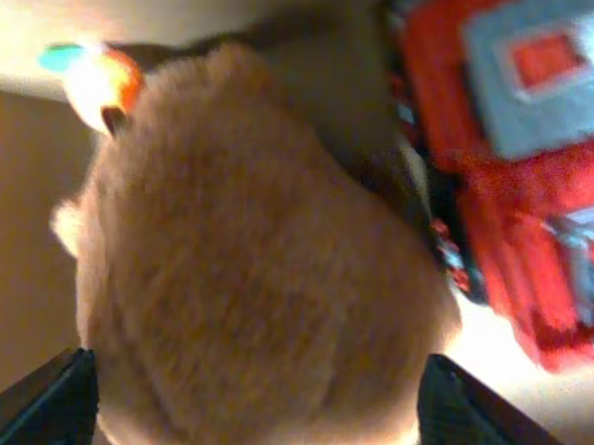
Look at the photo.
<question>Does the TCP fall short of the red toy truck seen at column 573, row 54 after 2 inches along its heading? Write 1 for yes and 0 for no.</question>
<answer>0</answer>
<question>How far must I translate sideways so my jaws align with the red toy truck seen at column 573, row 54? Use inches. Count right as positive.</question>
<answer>+2.2</answer>
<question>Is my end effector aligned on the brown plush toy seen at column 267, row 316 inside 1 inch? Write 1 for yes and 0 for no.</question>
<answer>1</answer>
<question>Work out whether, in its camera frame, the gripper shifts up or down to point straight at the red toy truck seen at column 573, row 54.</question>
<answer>up</answer>
